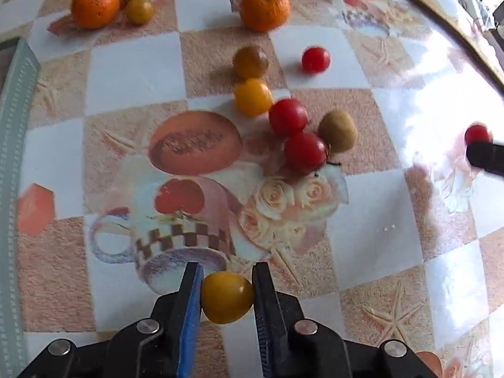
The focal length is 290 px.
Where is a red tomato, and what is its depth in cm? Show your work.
Position in the image: (287, 116)
Endpoints: (280, 99), (295, 133)
Size in the image = √((295 − 280)² + (133 − 99)²) = 37 px
Actual size ≈ 2.0 cm
Depth = focal length × actual size / size in the image = 290 × 2.0 / 37 = 15.7 cm
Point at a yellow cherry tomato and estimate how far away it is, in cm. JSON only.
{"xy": [226, 292], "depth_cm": 10.9}
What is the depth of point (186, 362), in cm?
7.2
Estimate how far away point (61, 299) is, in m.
0.13
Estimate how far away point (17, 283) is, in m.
0.13
